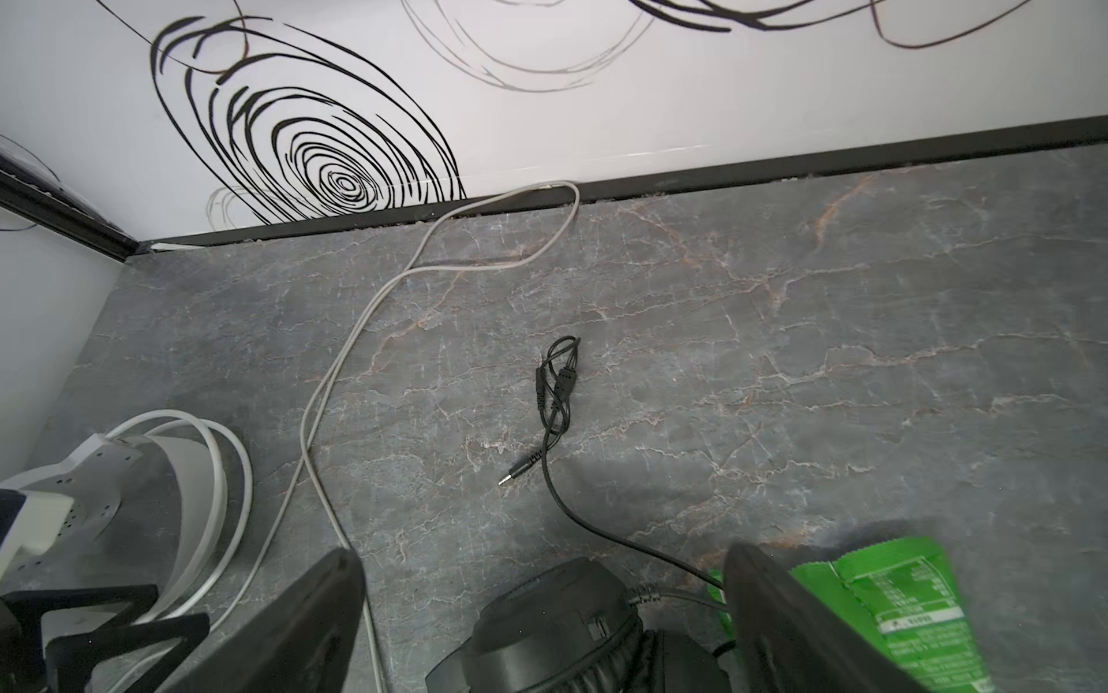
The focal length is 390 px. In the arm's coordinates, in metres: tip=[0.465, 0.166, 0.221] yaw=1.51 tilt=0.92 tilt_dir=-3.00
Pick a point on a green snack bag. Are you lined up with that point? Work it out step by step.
Green snack bag: pixel (886, 588)
Where the gripper would land if it went straight down: (610, 544)
Offset right in the picture ≈ 0.151 m
Offset up in the picture ≈ -0.020 m
Picture right, in the arm's axes = (cos(yaw), sin(yaw)) = (cos(1.51), sin(1.51)) = (0.061, 0.998)
Picture up, in the arm's axes = (-sin(yaw), cos(yaw)) = (-0.998, 0.061)
Move = offset right × picture right + offset up × picture up = 0.151 × (0.061, 0.998) + (-0.020) × (-0.998, 0.061) = (0.029, 0.149) m
Goal = tip + move = (0.465, 0.166) + (0.029, 0.149) = (0.494, 0.315) m
Length of the move = √(0.029² + 0.149²) = 0.152 m
Lined up (within 0.02 m)? 0.152 ≥ 0.02, so no
